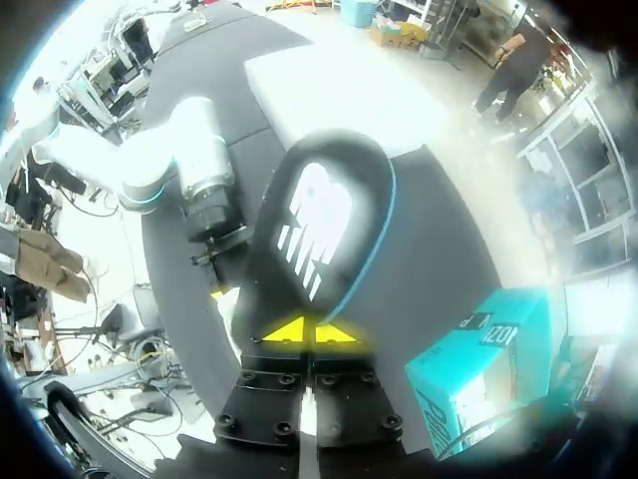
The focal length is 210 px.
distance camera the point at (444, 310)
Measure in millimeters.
Approximately 337 mm.

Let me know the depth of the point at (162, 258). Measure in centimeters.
Around 36.2 cm.

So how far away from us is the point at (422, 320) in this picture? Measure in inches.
13.2 in from the camera.

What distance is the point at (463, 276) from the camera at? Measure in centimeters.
It's about 35.0 cm away.

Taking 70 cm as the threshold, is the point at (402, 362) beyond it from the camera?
No.

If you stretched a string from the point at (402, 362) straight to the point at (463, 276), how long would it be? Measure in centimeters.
That's roughly 21.2 cm.

